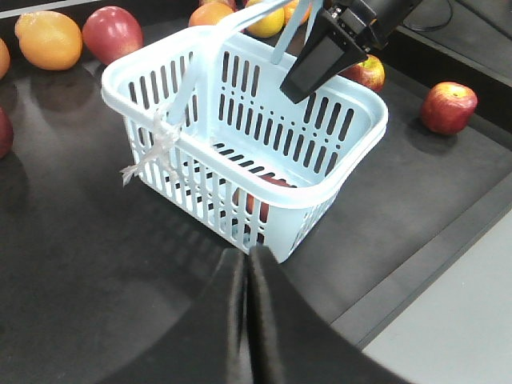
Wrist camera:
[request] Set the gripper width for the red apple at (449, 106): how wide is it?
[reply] 2.7 in
